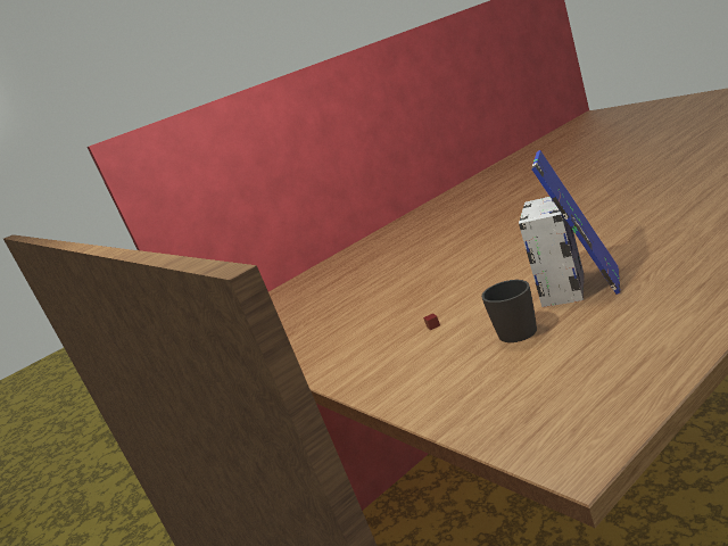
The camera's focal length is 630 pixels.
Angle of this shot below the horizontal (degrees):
18
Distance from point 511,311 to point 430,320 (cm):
20
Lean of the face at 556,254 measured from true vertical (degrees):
0
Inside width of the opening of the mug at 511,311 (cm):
7
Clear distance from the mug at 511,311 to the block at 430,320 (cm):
13
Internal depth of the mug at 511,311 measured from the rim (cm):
7
